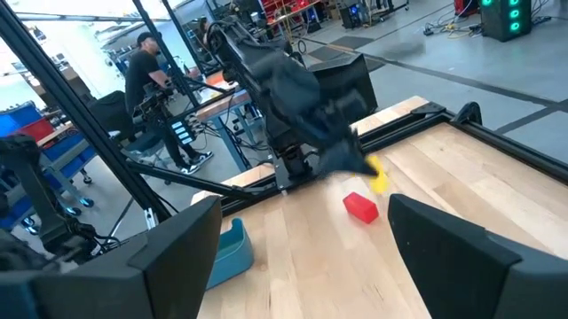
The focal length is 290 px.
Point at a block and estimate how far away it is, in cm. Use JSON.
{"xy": [361, 207], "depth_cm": 51.4}
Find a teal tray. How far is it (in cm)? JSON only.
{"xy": [235, 256], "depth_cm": 51.3}
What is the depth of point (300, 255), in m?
0.514
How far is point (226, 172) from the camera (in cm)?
272.0
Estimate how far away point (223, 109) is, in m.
1.867
